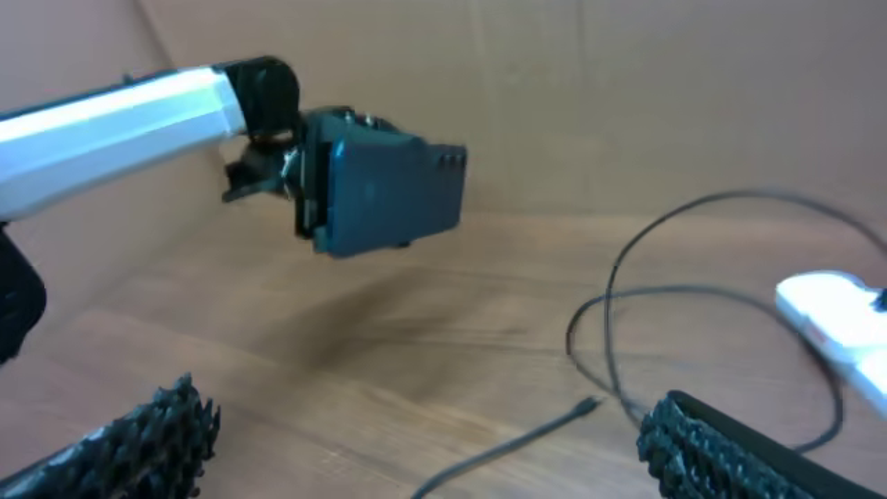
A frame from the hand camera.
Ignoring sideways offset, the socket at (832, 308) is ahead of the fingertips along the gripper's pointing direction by 25.4 centimeters.
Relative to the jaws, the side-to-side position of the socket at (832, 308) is 33.3 centimeters to the right.
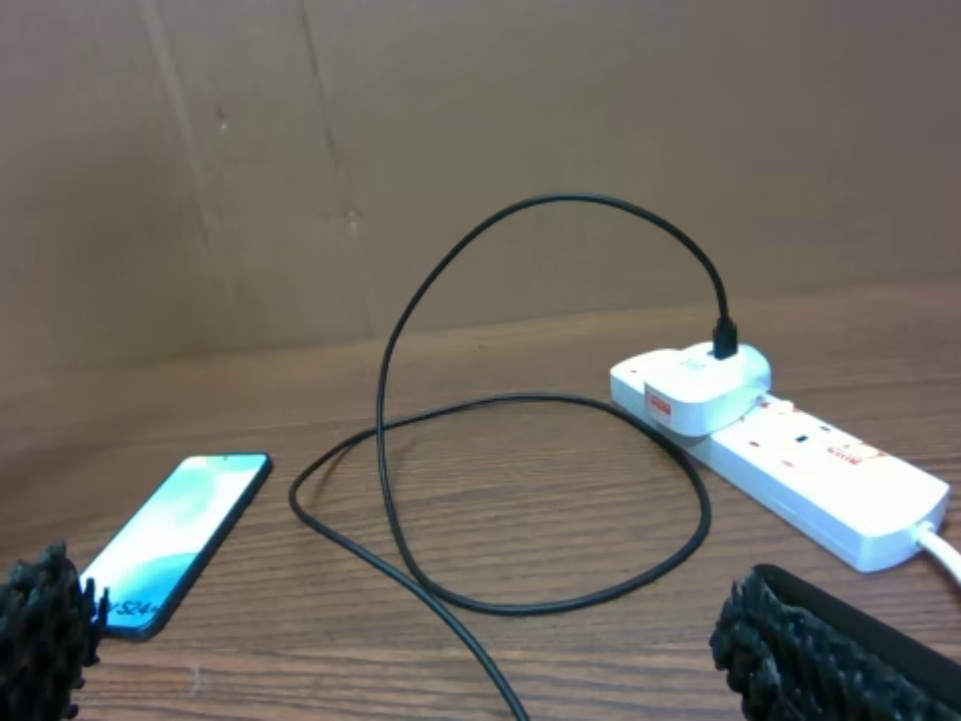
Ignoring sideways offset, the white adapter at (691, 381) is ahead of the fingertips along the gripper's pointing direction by 26.0 centimeters.
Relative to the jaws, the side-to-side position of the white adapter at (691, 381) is 15.0 centimeters to the right.
